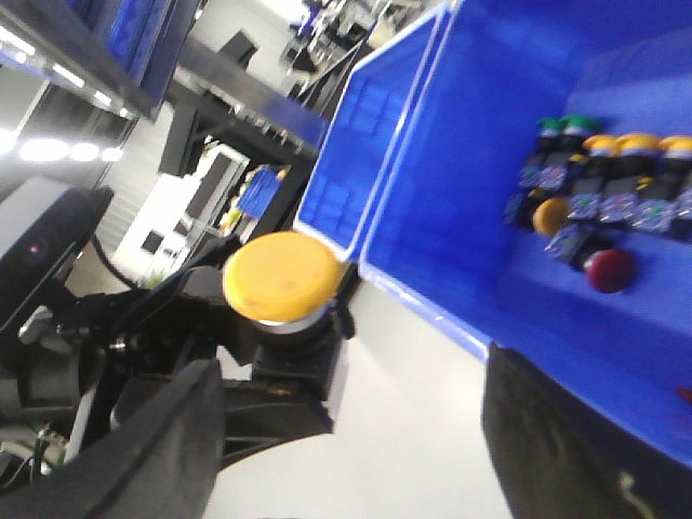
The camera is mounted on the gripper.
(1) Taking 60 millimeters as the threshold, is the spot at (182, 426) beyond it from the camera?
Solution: Yes
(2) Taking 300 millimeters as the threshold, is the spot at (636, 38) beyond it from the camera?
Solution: Yes
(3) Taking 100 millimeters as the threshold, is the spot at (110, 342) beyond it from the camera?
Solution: Yes
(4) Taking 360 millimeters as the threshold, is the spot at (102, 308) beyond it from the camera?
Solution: No
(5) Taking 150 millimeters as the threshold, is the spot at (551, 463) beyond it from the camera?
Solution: No
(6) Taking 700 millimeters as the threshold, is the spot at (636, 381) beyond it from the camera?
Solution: No
